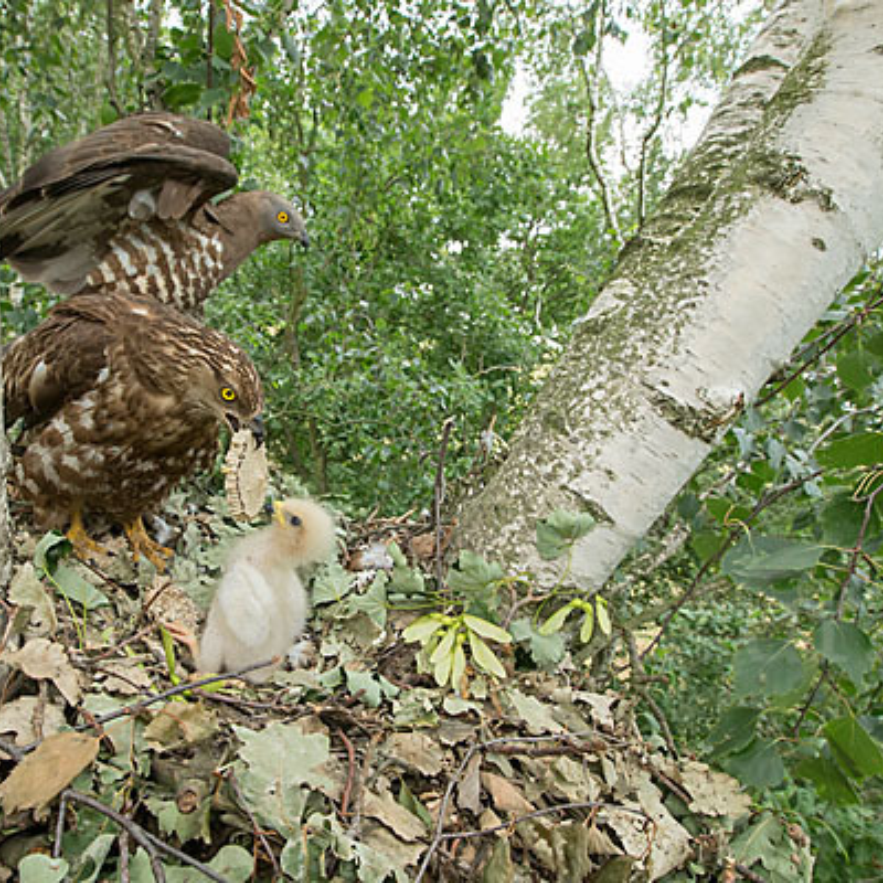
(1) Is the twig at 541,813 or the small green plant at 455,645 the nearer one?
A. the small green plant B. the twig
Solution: B.
